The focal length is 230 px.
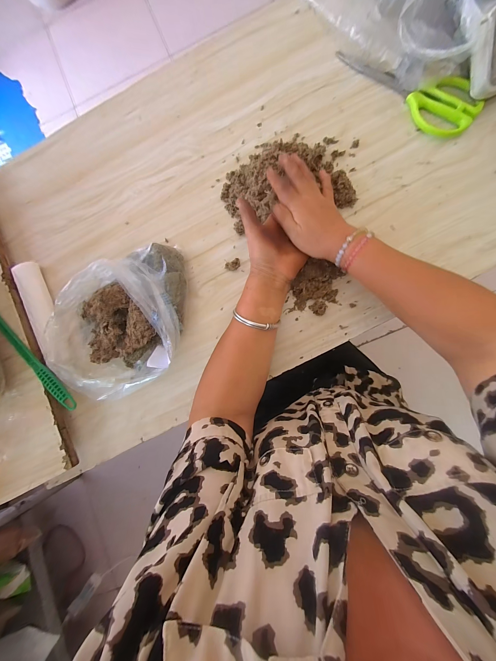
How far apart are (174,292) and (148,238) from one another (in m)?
0.137

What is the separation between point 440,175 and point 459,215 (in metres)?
0.072

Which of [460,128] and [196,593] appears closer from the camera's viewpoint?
[196,593]

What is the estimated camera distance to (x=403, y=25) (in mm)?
349

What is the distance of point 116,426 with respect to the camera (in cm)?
39.8

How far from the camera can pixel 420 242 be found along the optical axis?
36.0 centimetres

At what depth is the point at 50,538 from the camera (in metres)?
1.169

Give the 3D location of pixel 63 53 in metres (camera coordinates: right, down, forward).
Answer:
(-1.036, -1.557, 1.315)

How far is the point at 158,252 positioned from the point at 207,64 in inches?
15.04

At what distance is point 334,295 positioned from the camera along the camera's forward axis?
372mm

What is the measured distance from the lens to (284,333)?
37.6 centimetres

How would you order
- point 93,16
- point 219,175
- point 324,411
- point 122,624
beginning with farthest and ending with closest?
1. point 93,16
2. point 219,175
3. point 324,411
4. point 122,624

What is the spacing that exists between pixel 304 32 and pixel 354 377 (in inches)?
24.91

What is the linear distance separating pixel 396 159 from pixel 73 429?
69.6 cm

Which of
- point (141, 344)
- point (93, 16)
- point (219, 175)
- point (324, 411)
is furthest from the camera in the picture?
point (93, 16)

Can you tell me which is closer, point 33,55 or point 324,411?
point 324,411

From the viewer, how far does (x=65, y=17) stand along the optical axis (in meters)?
1.304

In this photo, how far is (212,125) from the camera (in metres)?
0.420

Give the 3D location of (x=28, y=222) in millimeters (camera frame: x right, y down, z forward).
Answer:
(-406, -200, 434)

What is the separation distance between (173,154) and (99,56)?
5.436ft

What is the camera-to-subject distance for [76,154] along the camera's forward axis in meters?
0.438

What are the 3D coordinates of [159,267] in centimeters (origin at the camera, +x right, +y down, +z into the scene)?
(-13.7, -9.8, 36.4)

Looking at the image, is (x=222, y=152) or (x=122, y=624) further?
(x=222, y=152)
